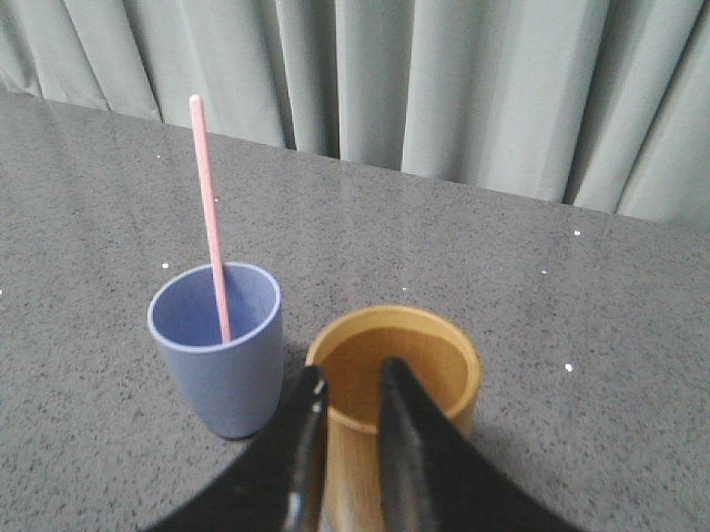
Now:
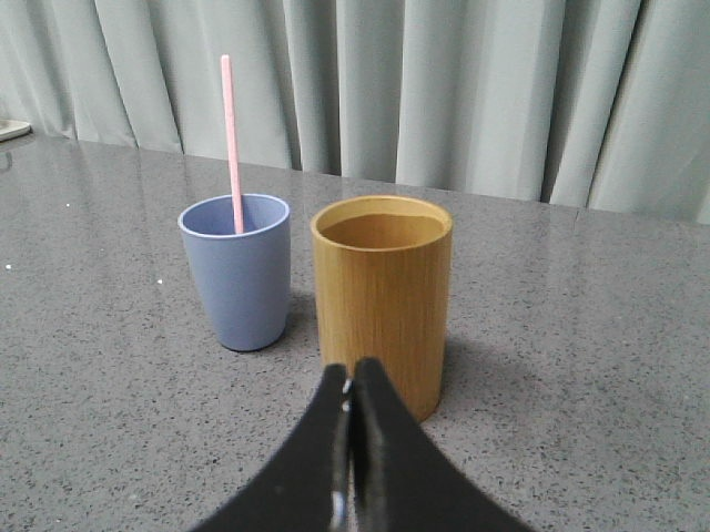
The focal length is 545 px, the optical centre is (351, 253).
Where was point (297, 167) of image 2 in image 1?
[291, 146]
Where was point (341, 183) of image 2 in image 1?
[340, 170]
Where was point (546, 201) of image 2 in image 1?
[571, 201]
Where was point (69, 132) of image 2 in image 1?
[33, 89]
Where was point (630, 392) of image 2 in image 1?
[665, 507]
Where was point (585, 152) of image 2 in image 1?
[620, 155]
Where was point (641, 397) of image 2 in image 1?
[677, 514]
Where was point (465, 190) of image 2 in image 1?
[479, 182]
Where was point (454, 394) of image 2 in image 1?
hidden
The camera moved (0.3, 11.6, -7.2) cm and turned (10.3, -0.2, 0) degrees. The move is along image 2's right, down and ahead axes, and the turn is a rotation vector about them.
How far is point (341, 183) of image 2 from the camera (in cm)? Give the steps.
Same point in image 1: (340, 170)
Lens distortion: small
With the camera's turn undone = (340, 170) rotated by (-10.3, 0.2, 0) degrees = (342, 269)
Disparity in y = 269 − 183 = 86 px
Pixels from centre = 269 − 253 = 16 px
Depth = (focal length × move down − pixels from centre × move ahead) ÷ disparity = (545 × 11.6 − 16 × (-7.2)) ÷ 86 = (6322 − (-115.2)) ÷ 86 = 6437.2 ÷ 86 = 74.9 cm
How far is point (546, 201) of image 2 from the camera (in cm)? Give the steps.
Same point in image 1: (571, 201)
Lens distortion: small
With the camera's turn undone = (571, 201) rotated by (-10.3, 0.2, 0) degrees = (573, 299)
Disparity in y = 299 − 201 = 98 px
Pixels from centre = 299 − 253 = 46 px
Depth = (focal length × move down − pixels from centre × move ahead) ÷ disparity = (545 × 11.6 − 46 × (-7.2)) ÷ 98 = (6322 − (-331.2)) ÷ 98 = 6653.2 ÷ 98 = 67.9 cm
